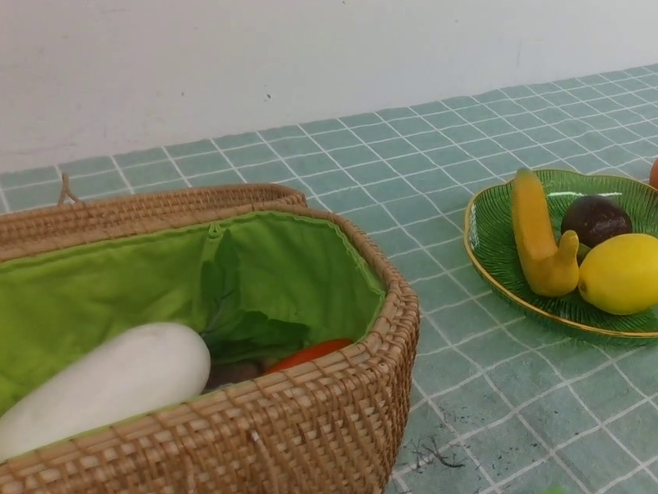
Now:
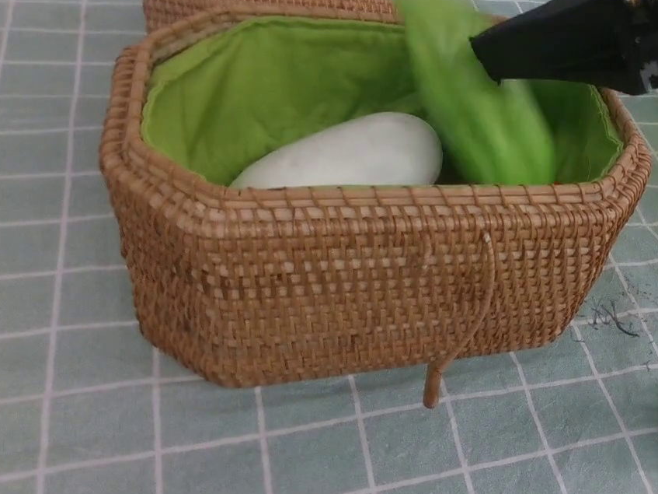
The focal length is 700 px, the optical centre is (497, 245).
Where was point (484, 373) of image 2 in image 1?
out of view
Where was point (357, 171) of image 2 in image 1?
[111, 401]
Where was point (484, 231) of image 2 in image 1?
[250, 431]
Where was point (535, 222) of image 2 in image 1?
[304, 403]
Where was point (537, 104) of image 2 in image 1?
[303, 271]
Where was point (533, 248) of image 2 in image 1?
[312, 428]
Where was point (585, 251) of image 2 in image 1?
[370, 411]
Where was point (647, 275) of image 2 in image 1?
[461, 397]
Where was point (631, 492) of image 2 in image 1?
out of view
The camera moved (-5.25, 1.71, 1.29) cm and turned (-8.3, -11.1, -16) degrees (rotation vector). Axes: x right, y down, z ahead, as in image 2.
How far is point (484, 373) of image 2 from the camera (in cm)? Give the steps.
In image 1: out of view, so can't triangulate
Depth ≈ 40.9 cm
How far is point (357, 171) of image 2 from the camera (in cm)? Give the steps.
In image 1: (111, 401)
Lens distortion: small
Corrected for the turn = (111, 401) rotated by (8.3, 11.1, 16) degrees = (263, 206)
Disparity in x = 263 - 357 = -94 px
Pixels from centre = 263 - 497 = -234 px
Depth = (focal length · move right - pixels from centre · move ahead) / disparity = (700 · (-5.25) - (-234) · 1.29) / (-94) = (-3675 - (-301.86)) / (-94) = -3373.14 / (-94) = 35.9 cm
